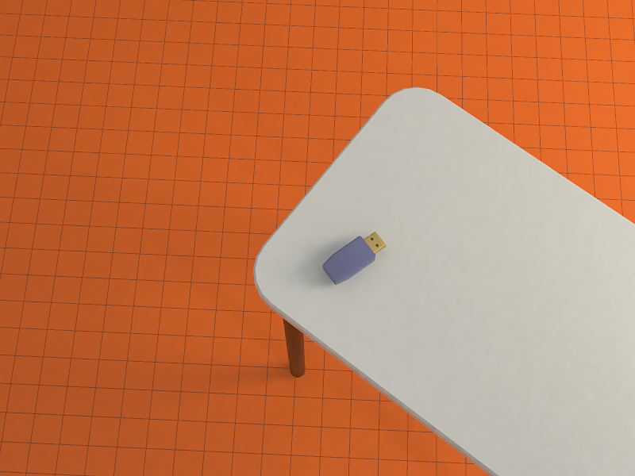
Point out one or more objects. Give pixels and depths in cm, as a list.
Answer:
- plug (352, 258): 37.4 cm

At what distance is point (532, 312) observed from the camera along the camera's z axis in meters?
0.374

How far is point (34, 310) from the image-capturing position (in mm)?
588

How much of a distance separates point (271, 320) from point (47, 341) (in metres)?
0.150

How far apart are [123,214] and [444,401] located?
32.3 cm

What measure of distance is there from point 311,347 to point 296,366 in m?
0.044

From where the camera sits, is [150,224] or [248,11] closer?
[150,224]

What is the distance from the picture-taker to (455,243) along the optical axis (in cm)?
38.4

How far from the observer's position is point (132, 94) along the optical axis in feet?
2.103

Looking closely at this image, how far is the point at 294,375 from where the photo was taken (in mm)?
570

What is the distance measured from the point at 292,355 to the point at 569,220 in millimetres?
188

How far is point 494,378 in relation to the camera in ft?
1.198

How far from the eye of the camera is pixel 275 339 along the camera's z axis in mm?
583

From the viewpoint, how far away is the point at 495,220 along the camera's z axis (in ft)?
1.272

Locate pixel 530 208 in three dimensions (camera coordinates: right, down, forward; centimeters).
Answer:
(9.5, -1.3, 39.0)

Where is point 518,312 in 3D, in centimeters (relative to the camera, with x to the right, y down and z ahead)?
(8.6, 3.2, 37.4)

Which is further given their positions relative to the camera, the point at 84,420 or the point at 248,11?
the point at 248,11

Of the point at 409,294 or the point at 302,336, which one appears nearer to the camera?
the point at 409,294
